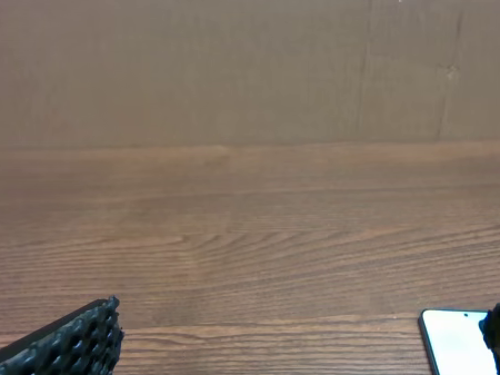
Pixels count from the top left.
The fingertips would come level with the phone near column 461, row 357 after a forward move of 11.6 centimetres.
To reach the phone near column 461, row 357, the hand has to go right.
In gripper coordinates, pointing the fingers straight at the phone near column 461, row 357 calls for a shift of 12.7 centimetres to the right and 15.7 centimetres down.
